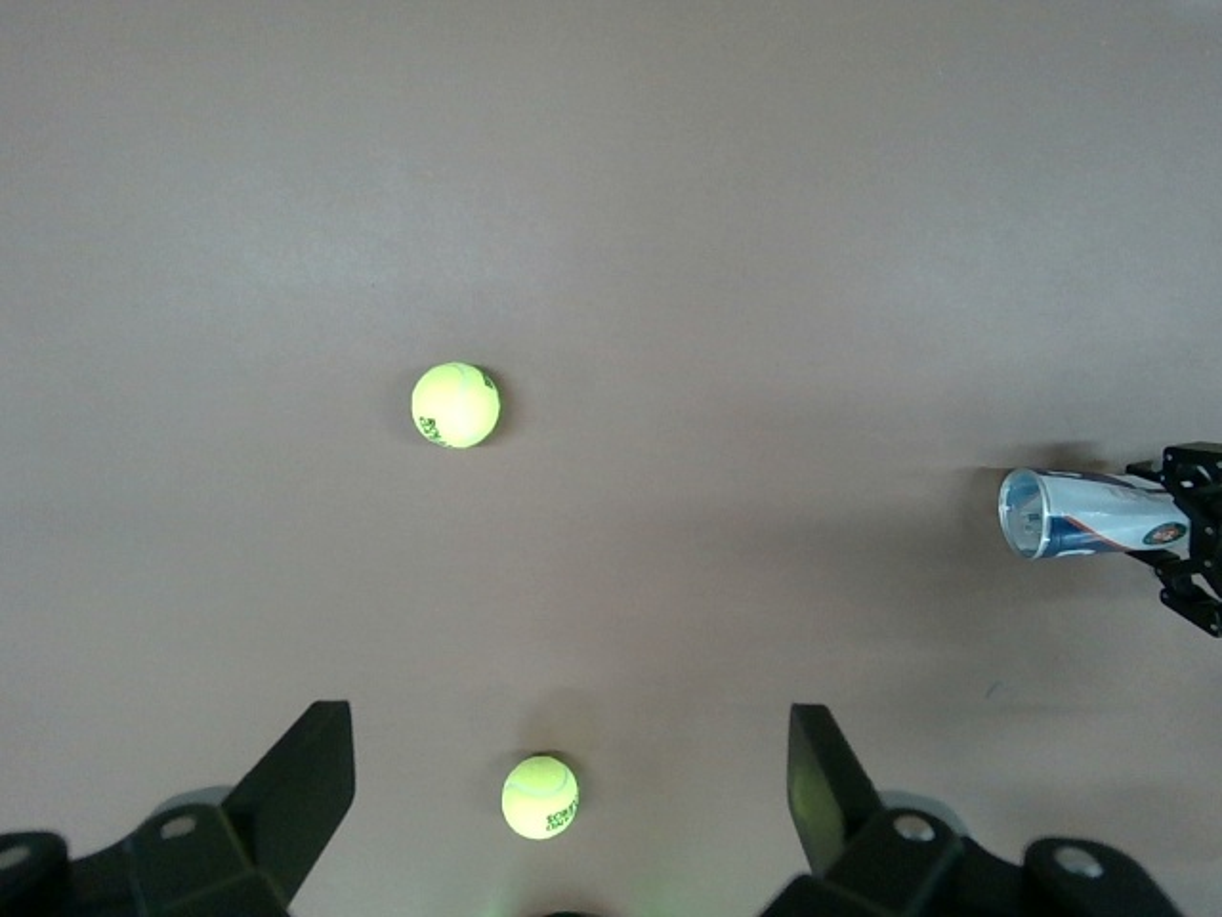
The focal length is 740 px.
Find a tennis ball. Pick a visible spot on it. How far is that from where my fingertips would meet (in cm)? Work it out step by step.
Where the fingertips would meet: pixel (570, 746), depth ≈ 16.4 cm
Tennis ball: pixel (455, 400), depth ≈ 56.5 cm
Ahead = object depth - fingertip depth = 56.5 - 16.4 = 40.1 cm
Right of the fingertips ≈ -11.3 cm
Down from the fingertips ≈ -11.3 cm
Straight-line distance = √(ahead² + right² + down²) = √(40.1² + (-11.3)² + (-11.3)²) = 43.2 cm
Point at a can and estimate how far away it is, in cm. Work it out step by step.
Location: (1058, 514)
Opposite edges: (1094, 474), (1094, 553)
Size in pixels = 553 - 474 = 79 px
Physical size ≈ 5.9 cm
Depth = focal length × physical size / size in pixels = 740 × 5.9 / 79 = 55.3 cm
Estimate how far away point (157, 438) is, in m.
0.63
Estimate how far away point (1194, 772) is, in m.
0.70
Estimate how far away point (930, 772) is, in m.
0.70
